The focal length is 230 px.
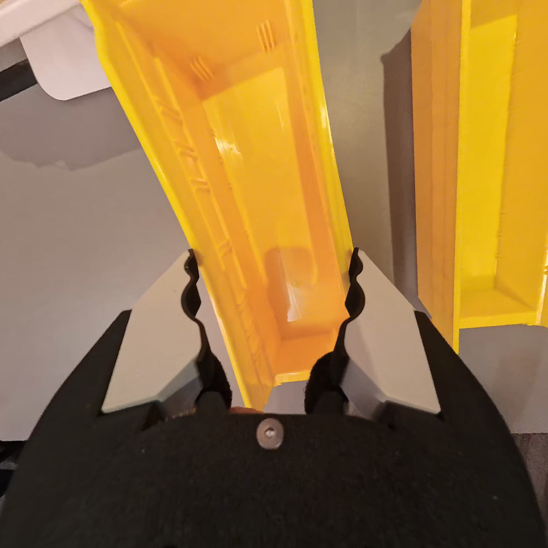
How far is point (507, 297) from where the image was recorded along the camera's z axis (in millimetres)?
242

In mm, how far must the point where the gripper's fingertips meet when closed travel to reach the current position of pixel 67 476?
127

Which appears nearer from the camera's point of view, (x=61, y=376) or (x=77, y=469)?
(x=77, y=469)

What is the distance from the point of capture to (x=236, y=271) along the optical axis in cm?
19.5

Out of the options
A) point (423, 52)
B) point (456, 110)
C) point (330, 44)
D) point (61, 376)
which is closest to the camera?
point (456, 110)

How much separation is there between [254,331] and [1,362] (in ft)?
1.93

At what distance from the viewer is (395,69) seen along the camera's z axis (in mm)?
213

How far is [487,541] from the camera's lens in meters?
0.04

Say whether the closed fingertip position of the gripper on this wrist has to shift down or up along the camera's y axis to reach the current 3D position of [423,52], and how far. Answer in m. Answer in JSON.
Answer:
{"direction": "up", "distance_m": 0.157}

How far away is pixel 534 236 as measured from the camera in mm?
206

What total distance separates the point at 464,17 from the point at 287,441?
0.699 ft

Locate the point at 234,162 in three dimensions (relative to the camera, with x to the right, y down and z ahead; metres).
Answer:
(-0.037, -0.102, 0.211)

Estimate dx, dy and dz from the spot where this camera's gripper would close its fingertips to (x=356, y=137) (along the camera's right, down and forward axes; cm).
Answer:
(8.4, -12.5, 8.3)

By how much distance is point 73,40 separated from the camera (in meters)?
0.24

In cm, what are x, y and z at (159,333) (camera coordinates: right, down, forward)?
(-3.9, 2.0, 7.8)

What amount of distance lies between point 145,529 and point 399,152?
11.68 inches

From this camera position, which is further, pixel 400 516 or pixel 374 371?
pixel 374 371

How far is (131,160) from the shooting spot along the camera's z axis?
280 mm

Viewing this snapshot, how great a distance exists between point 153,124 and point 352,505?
0.574 ft

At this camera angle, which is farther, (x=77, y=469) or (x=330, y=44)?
(x=330, y=44)

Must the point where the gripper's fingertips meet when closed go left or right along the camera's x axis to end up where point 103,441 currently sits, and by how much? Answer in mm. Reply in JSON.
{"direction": "left", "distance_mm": 38}

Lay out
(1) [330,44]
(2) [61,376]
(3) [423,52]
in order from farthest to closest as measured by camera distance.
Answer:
(2) [61,376] > (1) [330,44] > (3) [423,52]

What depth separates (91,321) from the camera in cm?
38.1

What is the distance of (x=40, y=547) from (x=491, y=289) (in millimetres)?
362

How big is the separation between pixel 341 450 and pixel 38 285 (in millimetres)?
512

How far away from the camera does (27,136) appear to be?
0.950ft

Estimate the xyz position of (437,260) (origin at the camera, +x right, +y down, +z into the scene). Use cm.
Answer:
(14.4, -1.2, 20.2)
